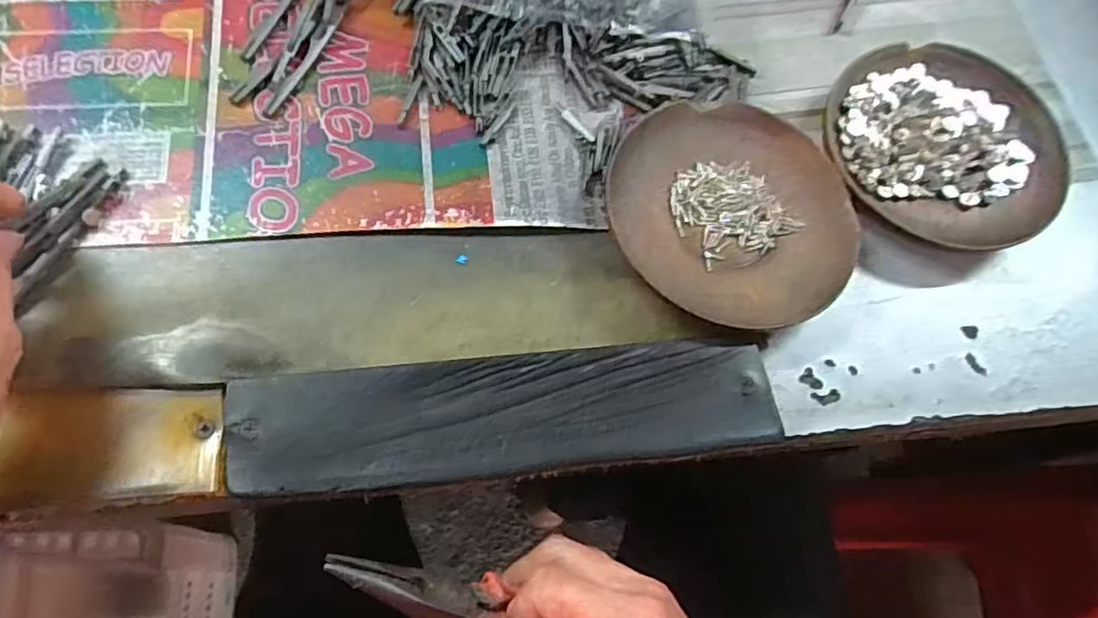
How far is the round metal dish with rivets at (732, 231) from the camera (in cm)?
29.1
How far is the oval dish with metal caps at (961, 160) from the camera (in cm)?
31.1
